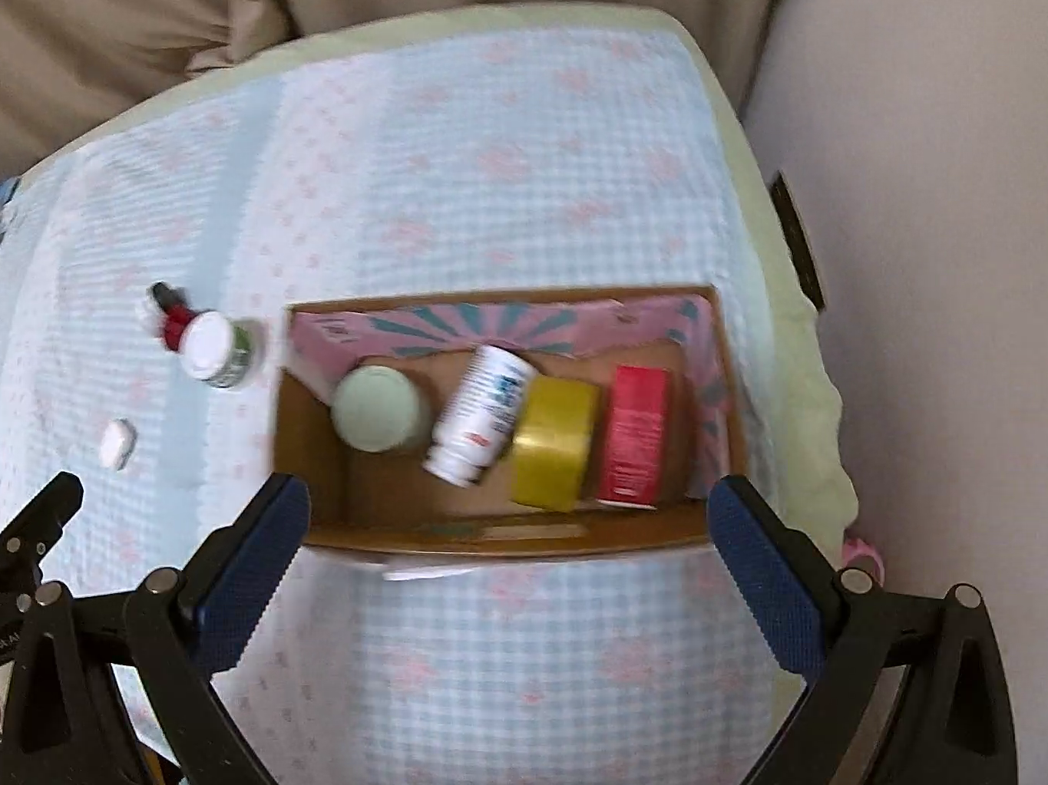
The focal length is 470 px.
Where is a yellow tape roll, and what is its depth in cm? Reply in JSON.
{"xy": [553, 435], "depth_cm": 28.0}
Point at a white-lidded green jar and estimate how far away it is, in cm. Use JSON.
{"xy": [379, 410], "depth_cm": 34.4}
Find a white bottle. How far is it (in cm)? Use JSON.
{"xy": [477, 421], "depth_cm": 33.2}
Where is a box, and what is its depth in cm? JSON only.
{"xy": [379, 504], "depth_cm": 35.8}
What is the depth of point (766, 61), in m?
0.59
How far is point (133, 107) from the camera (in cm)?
64.4
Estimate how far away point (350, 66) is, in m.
0.54
